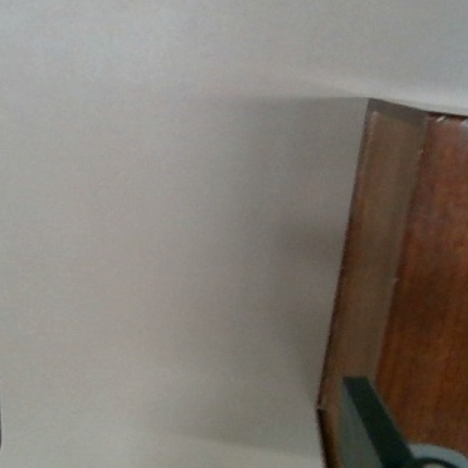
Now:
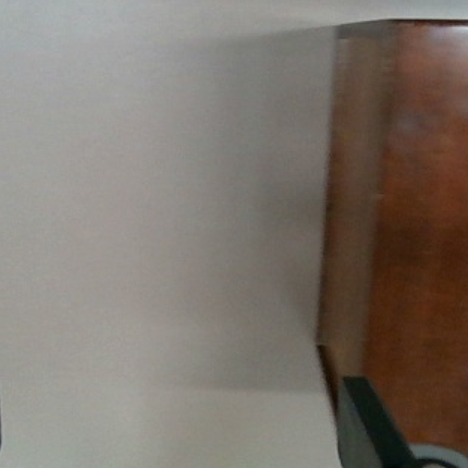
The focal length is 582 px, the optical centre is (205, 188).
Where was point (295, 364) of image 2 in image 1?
[292, 424]
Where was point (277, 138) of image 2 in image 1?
[299, 199]
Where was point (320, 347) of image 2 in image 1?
[320, 411]
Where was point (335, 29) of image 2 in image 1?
[368, 101]
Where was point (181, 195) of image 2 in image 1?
[198, 243]
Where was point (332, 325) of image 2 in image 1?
[335, 393]
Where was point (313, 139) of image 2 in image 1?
[334, 204]
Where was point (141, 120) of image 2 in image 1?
[167, 166]
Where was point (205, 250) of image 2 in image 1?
[216, 300]
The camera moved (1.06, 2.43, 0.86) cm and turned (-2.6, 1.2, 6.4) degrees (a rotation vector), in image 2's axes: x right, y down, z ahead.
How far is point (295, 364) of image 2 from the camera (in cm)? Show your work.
In image 1: (292, 424)
Lens distortion: small
Corrected for the turn = (292, 424) rotated by (2.6, -1.2, -6.4) degrees = (302, 383)
Parallax in y = 383 - 364 = 19 px
Pixels from centre = 383 - 188 = 195 px
Depth = (focal length * move down - pixels from centre * move ahead) / parallax = (582 * 2.43 - 195 * 0.86) / 19 = (1414.26 - 167.7) / 19 = 1246.56 / 19 = 65.6 cm
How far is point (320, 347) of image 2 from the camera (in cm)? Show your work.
In image 1: (320, 411)
Lens distortion: small
Corrected for the turn = (320, 411) rotated by (2.6, -1.2, -6.4) degrees = (328, 367)
Parallax in y = 367 - 347 = 20 px
Pixels from centre = 367 - 188 = 179 px
Depth = (focal length * move down - pixels from centre * move ahead) / parallax = (582 * 2.43 - 179 * 0.86) / 20 = (1414.26 - 153.94) / 20 = 1260.32 / 20 = 63.0 cm
